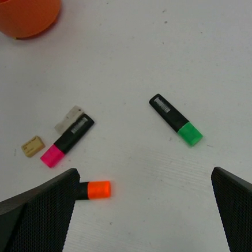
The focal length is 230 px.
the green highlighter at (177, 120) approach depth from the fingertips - 0.17 m
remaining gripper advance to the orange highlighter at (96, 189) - 0.08 m
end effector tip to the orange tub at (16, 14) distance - 0.40 m
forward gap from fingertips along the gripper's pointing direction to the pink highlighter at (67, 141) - 0.16 m
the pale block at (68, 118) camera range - 0.39 m
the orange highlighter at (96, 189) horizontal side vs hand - Left
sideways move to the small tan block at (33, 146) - Left 0.19 m
